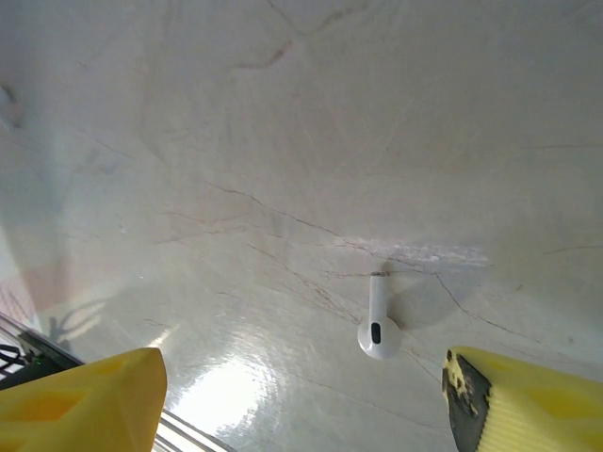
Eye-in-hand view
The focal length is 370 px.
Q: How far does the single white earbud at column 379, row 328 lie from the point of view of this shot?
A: Approximately 4.9 inches.
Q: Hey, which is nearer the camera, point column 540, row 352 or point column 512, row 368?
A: Point column 512, row 368.
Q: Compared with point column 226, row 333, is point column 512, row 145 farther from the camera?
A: No.
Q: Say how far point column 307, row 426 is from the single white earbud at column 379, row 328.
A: Approximately 3.9 inches.
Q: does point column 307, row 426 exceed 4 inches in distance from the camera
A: Yes.
